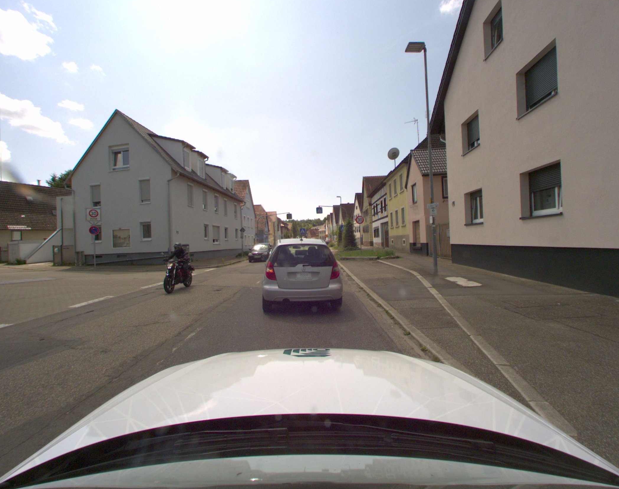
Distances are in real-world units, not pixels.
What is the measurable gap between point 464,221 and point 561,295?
623cm

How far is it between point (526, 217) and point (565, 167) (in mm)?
1681

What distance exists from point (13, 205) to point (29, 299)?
3747 cm

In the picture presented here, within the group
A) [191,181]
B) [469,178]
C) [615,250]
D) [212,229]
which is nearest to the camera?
[615,250]

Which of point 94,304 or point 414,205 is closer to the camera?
point 94,304

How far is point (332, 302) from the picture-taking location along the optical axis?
6.36 metres

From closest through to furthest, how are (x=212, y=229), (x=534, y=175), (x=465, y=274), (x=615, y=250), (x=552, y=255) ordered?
1. (x=615, y=250)
2. (x=552, y=255)
3. (x=534, y=175)
4. (x=465, y=274)
5. (x=212, y=229)

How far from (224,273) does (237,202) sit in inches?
855

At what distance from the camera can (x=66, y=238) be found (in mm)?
28843

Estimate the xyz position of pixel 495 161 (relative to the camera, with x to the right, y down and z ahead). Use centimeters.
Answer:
(604, -266, 941)

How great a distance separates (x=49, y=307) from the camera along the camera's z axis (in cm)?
702

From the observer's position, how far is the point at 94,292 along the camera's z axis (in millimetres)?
9148

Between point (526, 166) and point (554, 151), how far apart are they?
1010mm

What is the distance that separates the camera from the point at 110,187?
68.0 ft

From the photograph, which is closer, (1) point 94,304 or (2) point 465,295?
(2) point 465,295

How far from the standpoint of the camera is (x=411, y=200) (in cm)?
2124

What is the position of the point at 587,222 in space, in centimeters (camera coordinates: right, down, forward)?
(584, -47, 615)

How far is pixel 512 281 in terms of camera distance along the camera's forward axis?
7918mm

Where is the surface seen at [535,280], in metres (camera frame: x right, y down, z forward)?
(6.00, 0.94, 7.78)

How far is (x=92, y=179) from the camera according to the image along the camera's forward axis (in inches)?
827

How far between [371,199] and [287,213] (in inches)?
522

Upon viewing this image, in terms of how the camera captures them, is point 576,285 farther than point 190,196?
No

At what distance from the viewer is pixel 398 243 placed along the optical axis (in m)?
26.5
